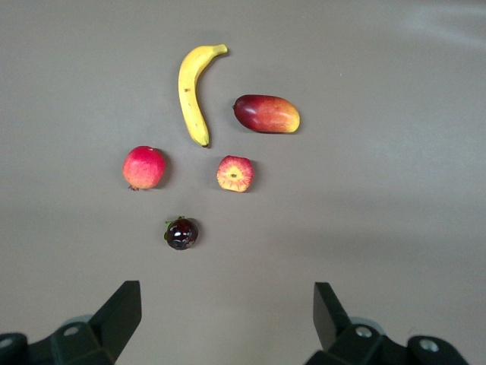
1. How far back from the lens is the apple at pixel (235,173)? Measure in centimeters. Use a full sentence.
The apple at pixel (235,173) sits 51.9 cm from the camera.
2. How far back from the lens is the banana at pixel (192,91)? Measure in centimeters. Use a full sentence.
The banana at pixel (192,91) sits 53.9 cm from the camera.
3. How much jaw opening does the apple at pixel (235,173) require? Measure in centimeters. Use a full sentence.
A grasp on the apple at pixel (235,173) requires a jaw opening of about 6.6 cm.
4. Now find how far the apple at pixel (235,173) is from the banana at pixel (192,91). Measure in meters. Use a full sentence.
The vector from the banana at pixel (192,91) to the apple at pixel (235,173) has a length of 0.173 m.
